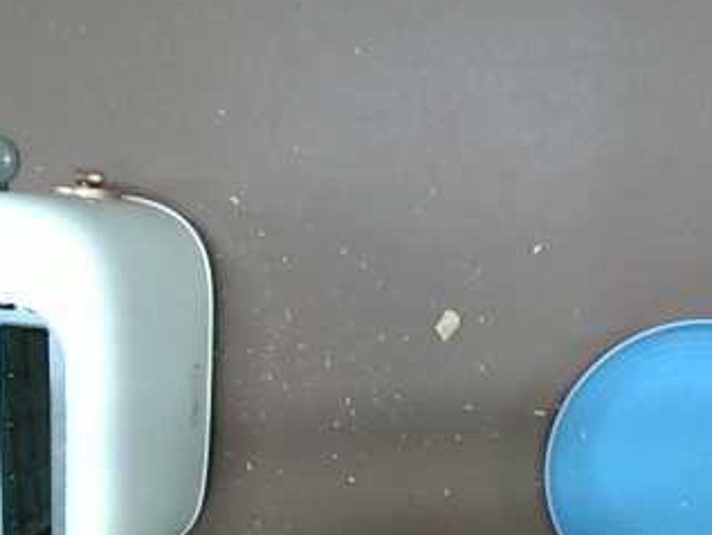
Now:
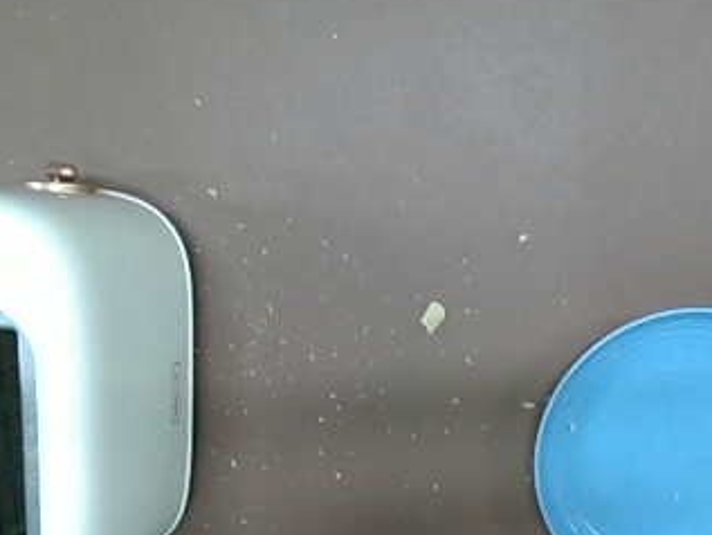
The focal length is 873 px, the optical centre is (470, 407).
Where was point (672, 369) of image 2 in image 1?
[681, 379]
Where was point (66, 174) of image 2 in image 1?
[94, 179]
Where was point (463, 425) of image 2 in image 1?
[475, 432]
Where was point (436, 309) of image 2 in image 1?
[451, 317]
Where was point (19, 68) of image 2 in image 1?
[49, 77]
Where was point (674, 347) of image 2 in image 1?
[683, 357]
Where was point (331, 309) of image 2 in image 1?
[348, 315]
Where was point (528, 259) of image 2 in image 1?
[542, 270]
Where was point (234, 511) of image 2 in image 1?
[249, 513]
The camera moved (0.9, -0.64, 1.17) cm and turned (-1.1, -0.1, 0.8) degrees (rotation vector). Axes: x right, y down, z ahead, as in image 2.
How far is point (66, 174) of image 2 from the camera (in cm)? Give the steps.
In image 1: (94, 179)
Lens distortion: small
With the camera's turn undone = (94, 179) rotated by (1.1, 0.1, -0.8) degrees = (91, 166)
Parallax in x = 91 − 66 = 25 px
Pixels from centre = 91 − 470 = -379 px
Depth = (focal length × move right − pixels from centre × move ahead) / parallax = (873 × 0.9 − (-379) × 1.17) / 25 = (785.7 − (-443.43)) / 25 = 1229.13 / 25 = 49.2 cm
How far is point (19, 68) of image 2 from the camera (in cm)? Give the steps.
In image 1: (49, 77)
Lens distortion: small
With the camera's turn undone = (49, 77) rotated by (1.1, 0.1, -0.8) degrees = (43, 64)
Parallax in x = 43 − 19 = 24 px
Pixels from centre = 43 − 470 = -427 px
Depth = (focal length × move right − pixels from centre × move ahead) / parallax = (873 × 0.9 − (-427) × 1.17) / 24 = (785.7 − (-499.59)) / 24 = 1285.29 / 24 = 53.6 cm
